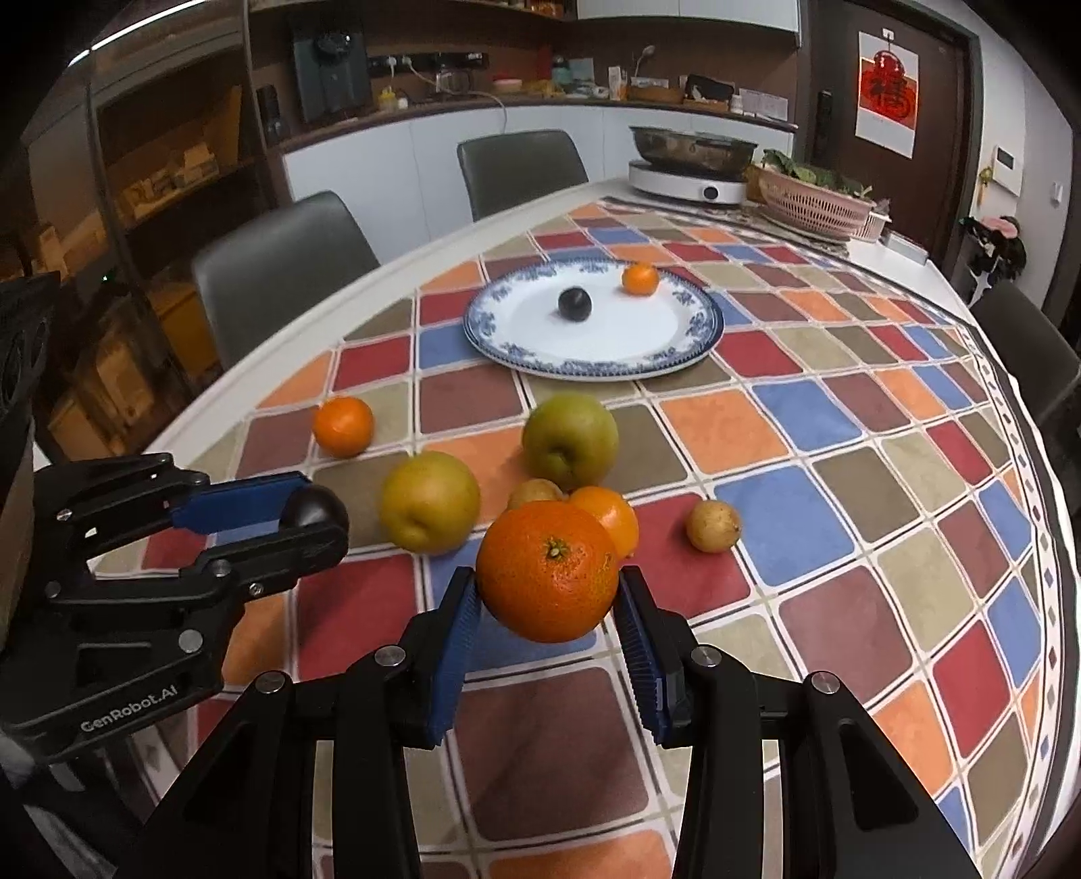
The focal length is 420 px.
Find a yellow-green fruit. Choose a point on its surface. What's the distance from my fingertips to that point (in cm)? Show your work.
Where the fingertips would meet: pixel (550, 580), depth ≈ 12.9 cm
Yellow-green fruit: pixel (430, 502), depth ≈ 17.0 cm
Ahead = object depth - fingertip depth = 17.0 - 12.9 = 4.1 cm
Right of the fingertips ≈ -5.0 cm
Down from the fingertips ≈ -2.1 cm
Total distance = √(ahead² + right² + down²) = √(4.1² + (-5.0)² + (-2.1)²) = 6.8 cm
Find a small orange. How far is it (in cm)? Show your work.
Location: (606, 505)
Edge pixels: (585, 486), (636, 547)
Size in pixels = √((636 - 585)² + (547 - 486)²) = 80 px
Physical size ≈ 3.5 cm
Depth = focal length · physical size / size in pixels = 420 · 3.5 / 80 = 18.4 cm
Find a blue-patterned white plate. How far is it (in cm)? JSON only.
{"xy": [632, 337], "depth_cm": 31.3}
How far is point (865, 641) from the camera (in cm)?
14.6
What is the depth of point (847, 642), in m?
0.148
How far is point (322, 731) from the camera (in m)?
0.062
